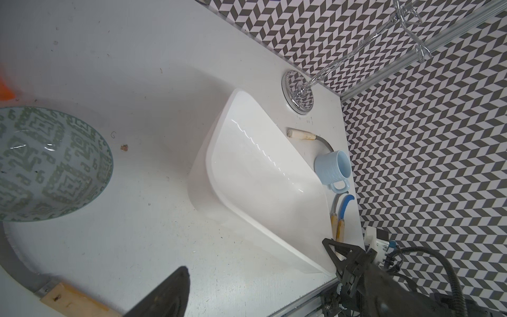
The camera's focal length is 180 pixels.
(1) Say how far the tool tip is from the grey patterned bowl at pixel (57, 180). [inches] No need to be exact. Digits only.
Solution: 12
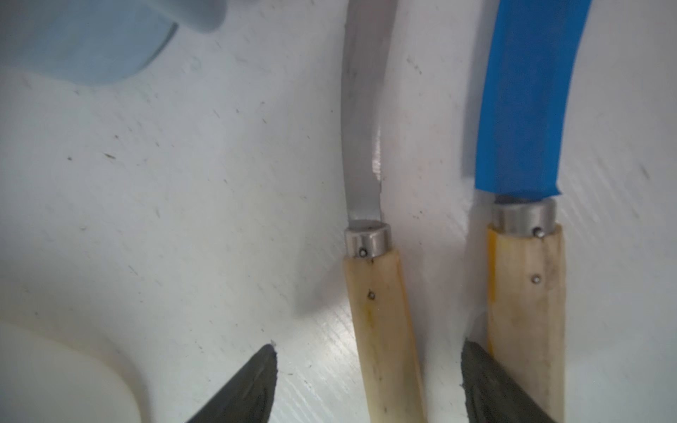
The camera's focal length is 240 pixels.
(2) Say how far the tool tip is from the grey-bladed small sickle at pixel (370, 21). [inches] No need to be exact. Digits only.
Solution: 4
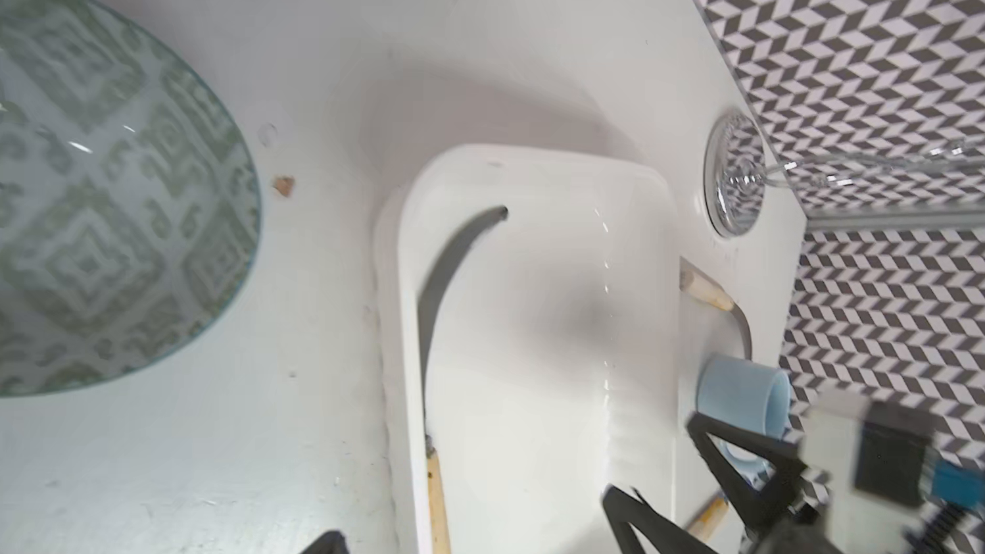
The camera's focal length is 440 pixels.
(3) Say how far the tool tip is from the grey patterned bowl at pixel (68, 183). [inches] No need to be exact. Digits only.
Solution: 9
